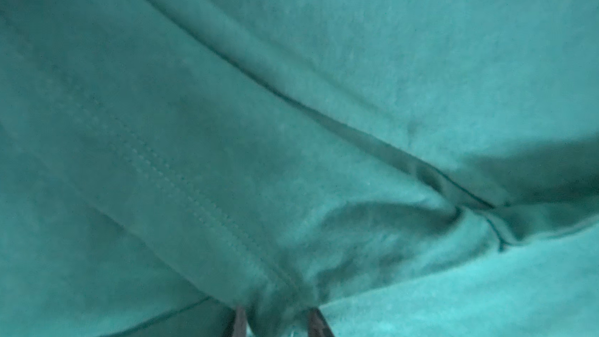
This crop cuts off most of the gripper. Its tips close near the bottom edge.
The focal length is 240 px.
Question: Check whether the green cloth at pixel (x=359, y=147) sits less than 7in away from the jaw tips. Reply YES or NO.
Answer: YES

